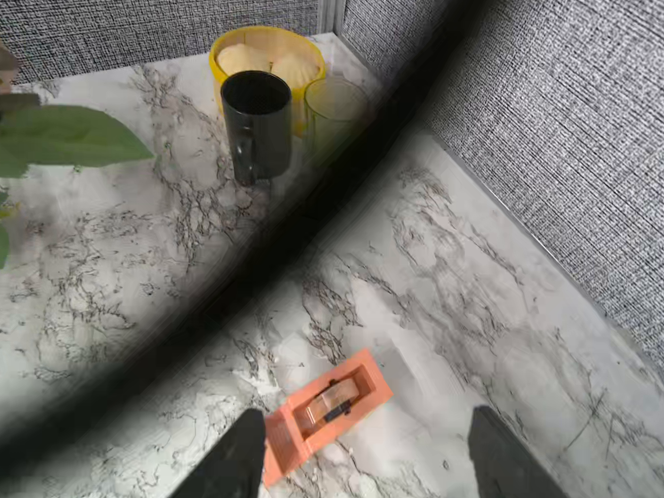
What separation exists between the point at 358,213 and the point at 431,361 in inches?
7.98

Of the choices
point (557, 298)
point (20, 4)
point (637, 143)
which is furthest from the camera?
point (20, 4)

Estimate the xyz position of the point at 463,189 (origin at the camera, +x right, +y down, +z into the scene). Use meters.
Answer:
(0.207, -0.088, 0.510)

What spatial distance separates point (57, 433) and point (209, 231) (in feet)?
0.70

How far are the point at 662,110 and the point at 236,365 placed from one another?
1.647ft

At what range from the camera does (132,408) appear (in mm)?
327

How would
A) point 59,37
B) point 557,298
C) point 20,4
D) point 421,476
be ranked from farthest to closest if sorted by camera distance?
point 59,37 → point 20,4 → point 557,298 → point 421,476

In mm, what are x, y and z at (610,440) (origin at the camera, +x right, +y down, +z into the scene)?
(300, 192, 339)

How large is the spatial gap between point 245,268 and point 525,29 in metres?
0.45

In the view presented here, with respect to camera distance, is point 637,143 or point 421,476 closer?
point 421,476

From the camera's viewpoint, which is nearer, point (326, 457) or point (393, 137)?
point (326, 457)

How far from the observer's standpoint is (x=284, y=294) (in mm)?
397

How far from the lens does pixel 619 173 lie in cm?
36.5

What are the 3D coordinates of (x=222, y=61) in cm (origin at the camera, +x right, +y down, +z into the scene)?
(-15.7, -25.8, 51.3)

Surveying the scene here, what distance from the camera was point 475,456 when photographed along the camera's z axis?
93mm

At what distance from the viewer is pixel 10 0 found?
0.50 meters

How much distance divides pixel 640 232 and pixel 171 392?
0.53 m

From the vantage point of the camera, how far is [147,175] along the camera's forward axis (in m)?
0.47

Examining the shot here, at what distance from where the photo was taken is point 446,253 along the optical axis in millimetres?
448

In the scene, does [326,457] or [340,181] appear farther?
[340,181]

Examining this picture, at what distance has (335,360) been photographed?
1.195 feet

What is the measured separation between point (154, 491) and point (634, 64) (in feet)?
1.94

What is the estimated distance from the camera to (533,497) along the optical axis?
6.1 cm
